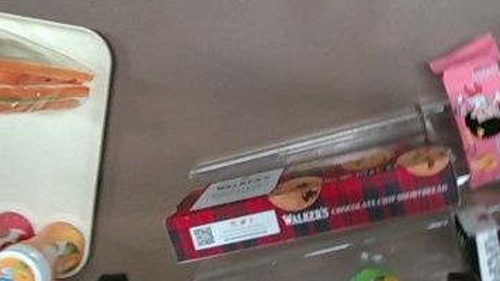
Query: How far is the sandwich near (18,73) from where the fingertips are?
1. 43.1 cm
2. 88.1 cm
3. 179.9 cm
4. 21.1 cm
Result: 1. 43.1 cm
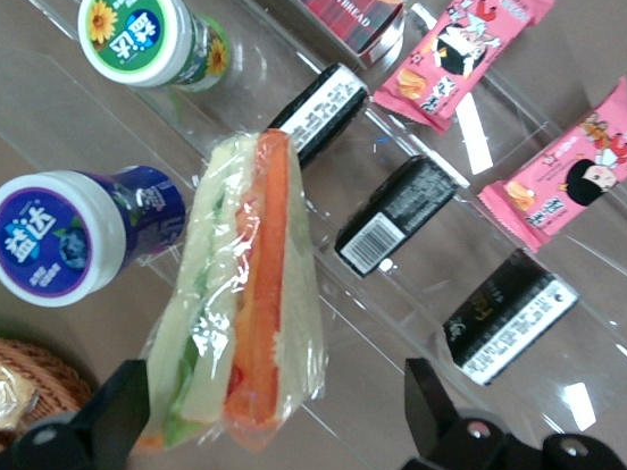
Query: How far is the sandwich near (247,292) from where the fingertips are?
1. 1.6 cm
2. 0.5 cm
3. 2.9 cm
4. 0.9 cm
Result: 3. 2.9 cm
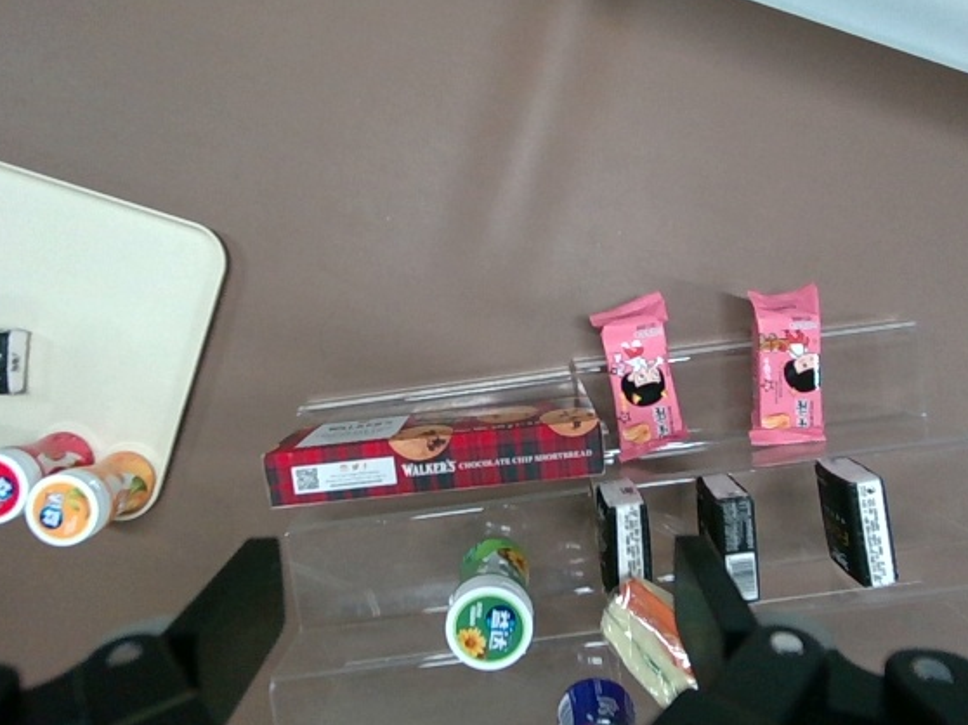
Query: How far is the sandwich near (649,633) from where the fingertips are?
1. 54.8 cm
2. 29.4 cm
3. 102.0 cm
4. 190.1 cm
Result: 2. 29.4 cm
